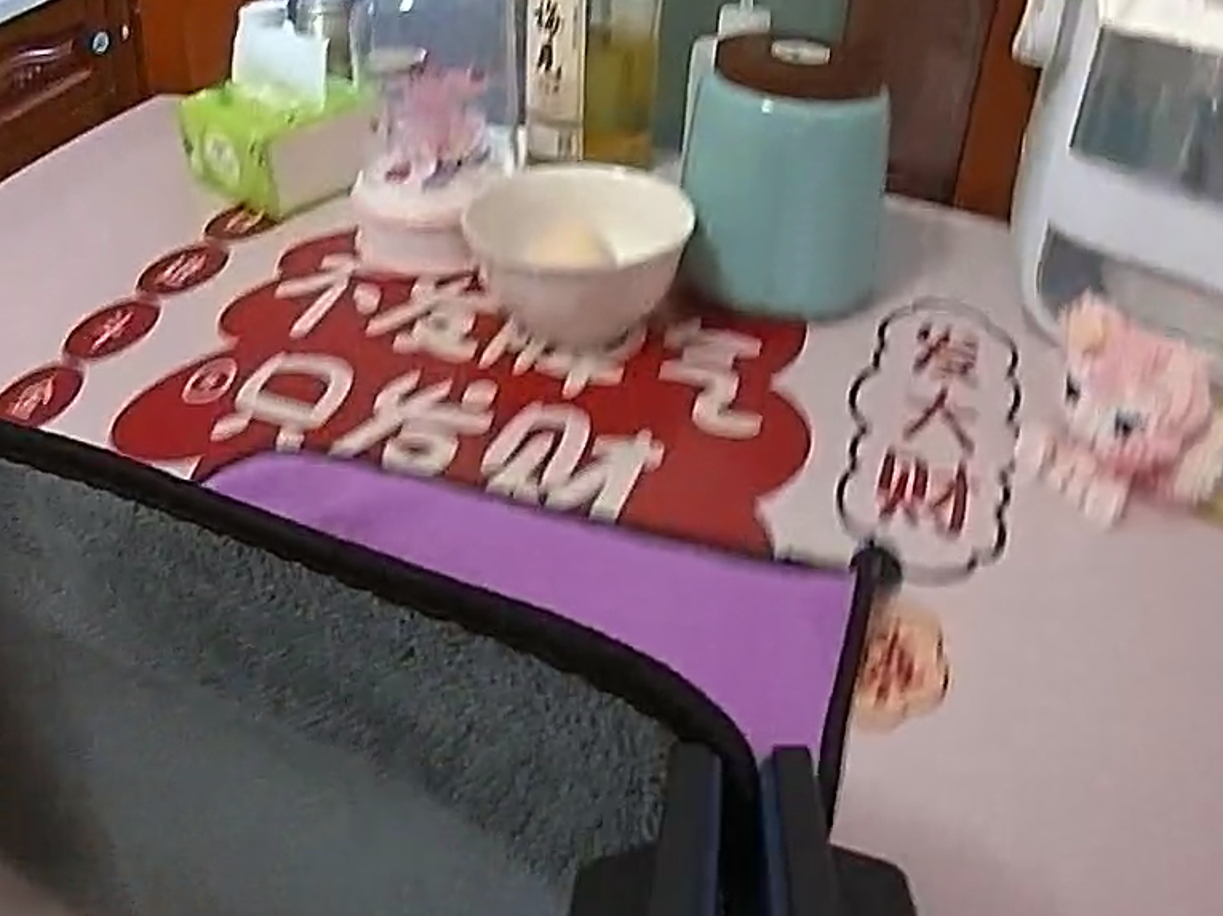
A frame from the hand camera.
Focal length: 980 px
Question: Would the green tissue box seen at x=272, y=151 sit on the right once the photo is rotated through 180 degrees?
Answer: yes

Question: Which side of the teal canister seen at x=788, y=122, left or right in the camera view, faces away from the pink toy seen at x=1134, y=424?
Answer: left

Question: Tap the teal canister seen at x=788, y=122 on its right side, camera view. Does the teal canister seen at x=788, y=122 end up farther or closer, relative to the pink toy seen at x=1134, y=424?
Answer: farther

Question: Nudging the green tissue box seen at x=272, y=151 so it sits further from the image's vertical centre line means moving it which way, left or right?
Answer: left

